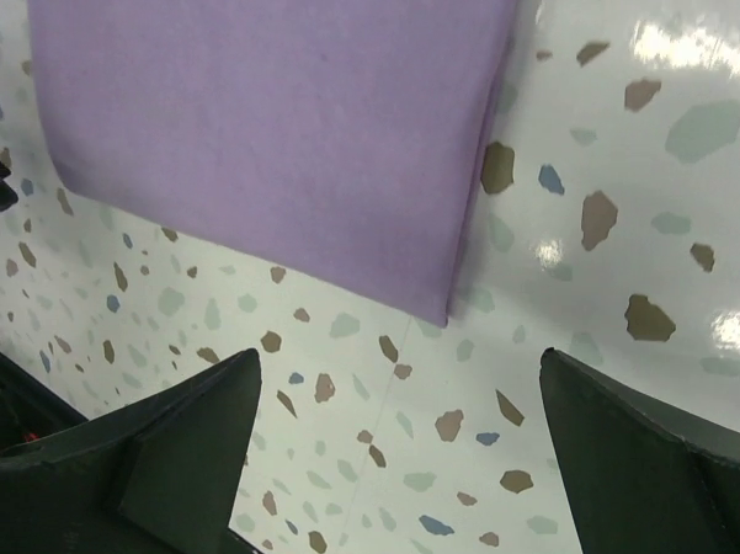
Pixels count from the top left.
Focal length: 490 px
What direction, left or right, puts the gripper in line with the lavender cloth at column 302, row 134? Tell me briefly. -> left
How far forward of the tool tip is the lavender cloth, along the tool axis? Tell me briefly. -> 111 millimeters in the pointing direction.
